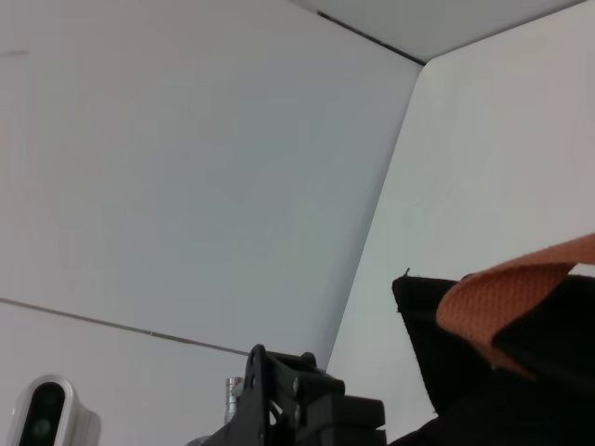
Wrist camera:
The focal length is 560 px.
| the spot at pixel (75, 184) depth value | 56.2 centimetres |
| the spot at pixel (502, 60) depth value | 53.3 centimetres |
| the spot at pixel (390, 344) depth value | 56.2 centimetres |
| the spot at pixel (165, 55) depth value | 58.8 centimetres |
| the spot at pixel (218, 341) depth value | 62.2 centimetres |
| the spot at pixel (127, 82) depth value | 57.6 centimetres |
| the spot at pixel (146, 87) z-depth | 58.3 centimetres |
| the spot at pixel (75, 184) to the spot at pixel (127, 82) straight line | 11.6 centimetres |
